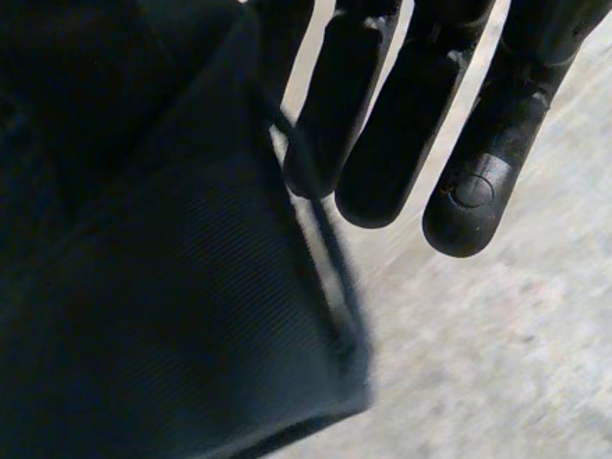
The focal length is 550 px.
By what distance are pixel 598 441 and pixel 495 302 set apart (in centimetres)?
17.8

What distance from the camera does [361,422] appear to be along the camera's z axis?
636mm

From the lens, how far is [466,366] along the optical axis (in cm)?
63.4

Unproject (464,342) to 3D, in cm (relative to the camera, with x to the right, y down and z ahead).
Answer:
(18.5, 13.2, 64.4)

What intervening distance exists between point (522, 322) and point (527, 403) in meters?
0.090

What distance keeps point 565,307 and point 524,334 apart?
55 millimetres

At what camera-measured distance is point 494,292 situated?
0.656 meters

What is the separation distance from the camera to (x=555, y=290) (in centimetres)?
64.2

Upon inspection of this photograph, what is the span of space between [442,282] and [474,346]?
84 millimetres

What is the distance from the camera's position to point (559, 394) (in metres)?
0.605

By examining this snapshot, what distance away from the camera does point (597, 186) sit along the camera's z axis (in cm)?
66.9

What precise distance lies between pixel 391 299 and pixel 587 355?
22.5cm

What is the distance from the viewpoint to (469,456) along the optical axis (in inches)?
23.71

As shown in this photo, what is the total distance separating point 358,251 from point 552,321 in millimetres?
240

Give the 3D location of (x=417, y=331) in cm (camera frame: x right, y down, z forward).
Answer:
(13.3, 12.2, 65.9)

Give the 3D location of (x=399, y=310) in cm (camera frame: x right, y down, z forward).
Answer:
(11.3, 9.9, 67.2)

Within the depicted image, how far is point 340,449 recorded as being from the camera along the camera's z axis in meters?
0.631

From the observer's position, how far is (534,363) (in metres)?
0.621
